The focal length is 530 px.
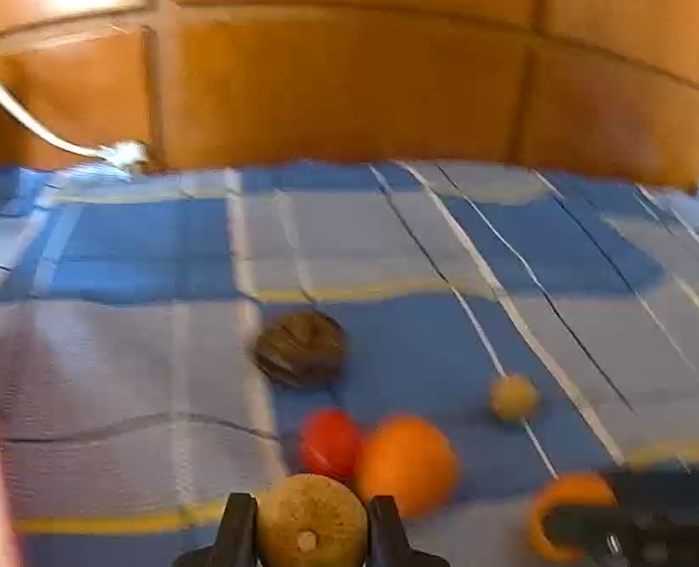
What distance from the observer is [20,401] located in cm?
22.0

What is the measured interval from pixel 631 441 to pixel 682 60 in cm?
59.0

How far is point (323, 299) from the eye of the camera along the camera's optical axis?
1.060 feet

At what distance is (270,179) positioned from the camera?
1.533 feet

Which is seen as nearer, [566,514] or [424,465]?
[566,514]

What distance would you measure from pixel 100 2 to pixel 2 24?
3.81 inches

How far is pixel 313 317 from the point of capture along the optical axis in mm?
269

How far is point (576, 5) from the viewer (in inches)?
19.71

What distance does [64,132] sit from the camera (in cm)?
44.6

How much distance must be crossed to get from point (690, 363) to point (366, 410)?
9.92 inches

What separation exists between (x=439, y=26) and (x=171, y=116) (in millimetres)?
283

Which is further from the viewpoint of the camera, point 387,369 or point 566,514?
point 387,369

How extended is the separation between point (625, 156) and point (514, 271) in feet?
1.29

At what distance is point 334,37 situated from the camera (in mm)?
475

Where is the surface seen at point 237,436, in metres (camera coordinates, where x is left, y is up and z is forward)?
(0.049, -0.067, 0.218)

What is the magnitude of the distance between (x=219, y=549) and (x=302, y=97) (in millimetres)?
479

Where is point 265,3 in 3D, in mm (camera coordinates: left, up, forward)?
(72, 267, 440)

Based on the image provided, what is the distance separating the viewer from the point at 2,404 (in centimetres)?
21.6

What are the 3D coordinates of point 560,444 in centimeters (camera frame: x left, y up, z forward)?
(-10.9, -7.8, 24.4)

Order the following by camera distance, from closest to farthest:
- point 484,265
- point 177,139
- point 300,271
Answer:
point 300,271
point 484,265
point 177,139

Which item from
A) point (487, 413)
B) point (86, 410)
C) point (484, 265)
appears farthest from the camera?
point (484, 265)

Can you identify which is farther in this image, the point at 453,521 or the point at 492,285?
the point at 492,285

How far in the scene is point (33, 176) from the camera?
1.478 ft
